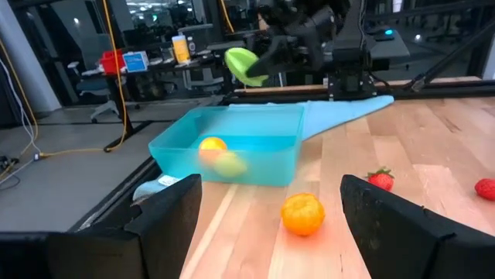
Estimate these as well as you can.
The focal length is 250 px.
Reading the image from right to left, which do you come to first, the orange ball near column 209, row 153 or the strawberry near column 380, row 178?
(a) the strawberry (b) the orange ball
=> a
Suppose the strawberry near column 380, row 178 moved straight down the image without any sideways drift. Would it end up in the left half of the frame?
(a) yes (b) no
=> b
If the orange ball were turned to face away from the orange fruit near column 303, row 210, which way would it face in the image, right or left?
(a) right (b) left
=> b
